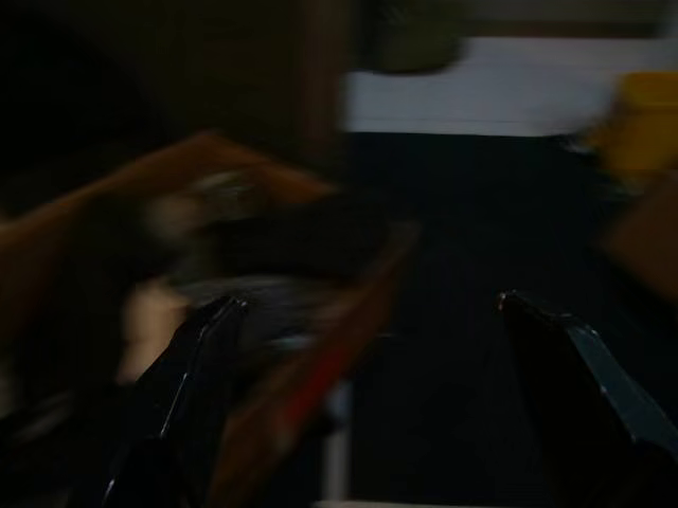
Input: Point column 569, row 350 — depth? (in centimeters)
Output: roughly 8.0 centimeters
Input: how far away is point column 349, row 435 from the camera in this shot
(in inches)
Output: roughly 33.5 inches
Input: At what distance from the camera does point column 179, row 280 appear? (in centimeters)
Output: roughly 43.5 centimeters
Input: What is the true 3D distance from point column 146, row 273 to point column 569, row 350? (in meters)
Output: roughly 0.424 meters
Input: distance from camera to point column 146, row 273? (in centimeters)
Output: roughly 43.3 centimeters
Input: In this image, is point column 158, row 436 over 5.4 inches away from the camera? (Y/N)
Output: N
